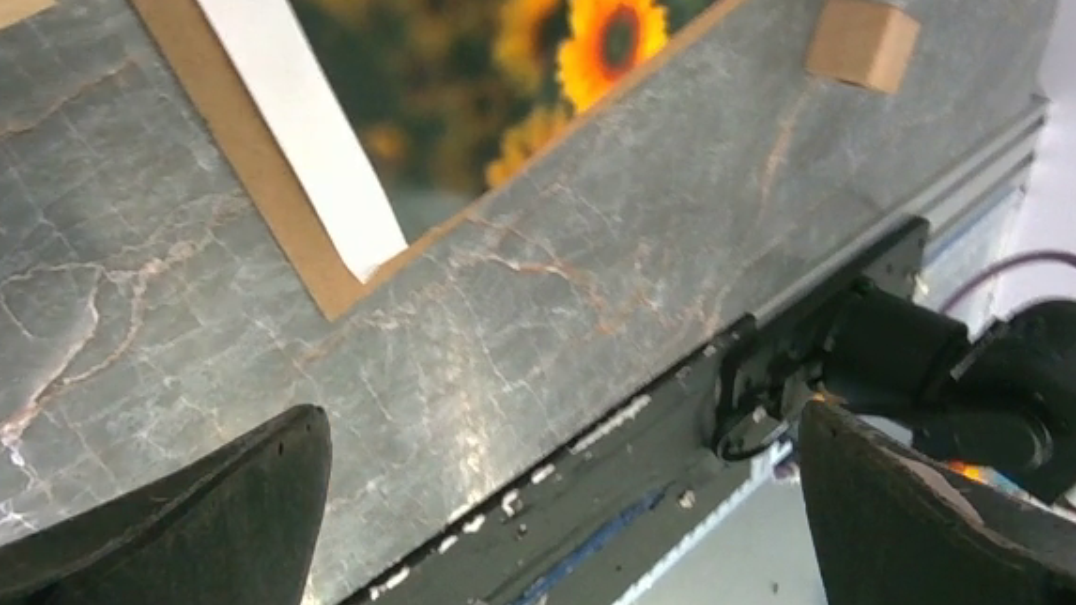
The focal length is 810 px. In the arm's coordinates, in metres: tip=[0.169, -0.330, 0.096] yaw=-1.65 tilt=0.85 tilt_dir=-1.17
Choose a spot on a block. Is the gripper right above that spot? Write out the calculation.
Block: pixel (864, 38)
Spot straight below the gripper: (314, 276)
Offset right in the picture: about 0.230 m
Offset up in the picture: about 0.027 m
Picture right, in the arm's axes = (cos(yaw), sin(yaw)) = (cos(-1.65), sin(-1.65)) = (-0.079, -0.997)
Picture up, in the arm's axes = (-sin(yaw), cos(yaw)) = (0.997, -0.079)
Move = offset right * picture right + offset up * picture up = 0.230 * (-0.079, -0.997) + 0.027 * (0.997, -0.079) = (0.009, -0.231) m
Goal = tip + move = (0.169, -0.330) + (0.009, -0.231) = (0.178, -0.561) m
Length of the move = sqrt(0.009^2 + (-0.231)^2) = 0.231 m
Lined up (within 0.02 m)? 0.231 >= 0.02, so no
